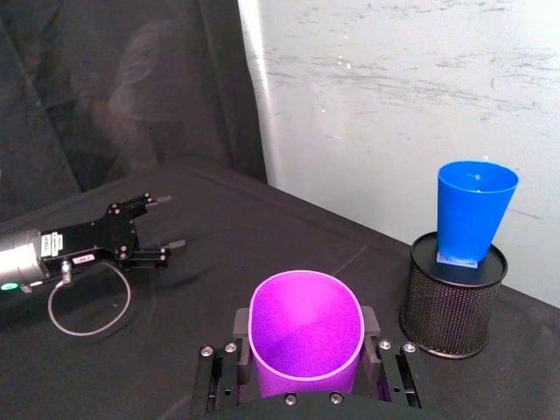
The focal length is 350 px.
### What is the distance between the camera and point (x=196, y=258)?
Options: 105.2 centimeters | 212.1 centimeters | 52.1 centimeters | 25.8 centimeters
52.1 centimeters

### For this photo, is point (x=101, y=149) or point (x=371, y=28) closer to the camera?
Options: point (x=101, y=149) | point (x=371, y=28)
point (x=371, y=28)

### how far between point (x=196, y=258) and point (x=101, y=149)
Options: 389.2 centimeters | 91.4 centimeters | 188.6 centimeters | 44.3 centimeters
44.3 centimeters

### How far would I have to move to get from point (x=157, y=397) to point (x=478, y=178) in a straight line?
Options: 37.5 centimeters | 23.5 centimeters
37.5 centimeters

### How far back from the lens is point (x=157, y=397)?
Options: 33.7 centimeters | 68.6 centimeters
33.7 centimeters

